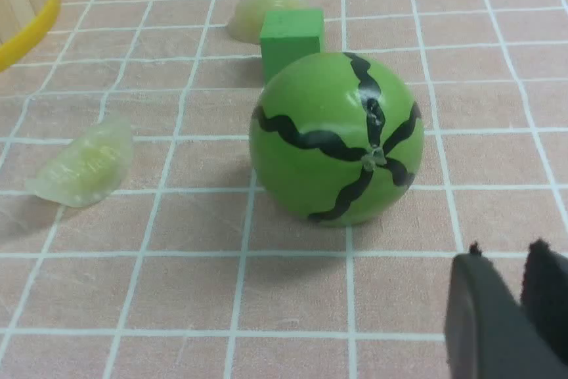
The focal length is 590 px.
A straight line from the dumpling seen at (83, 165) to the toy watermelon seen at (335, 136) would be 14.2 centimetres long.
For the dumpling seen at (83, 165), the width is 3.4 centimetres.
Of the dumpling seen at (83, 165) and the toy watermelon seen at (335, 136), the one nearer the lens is the toy watermelon.
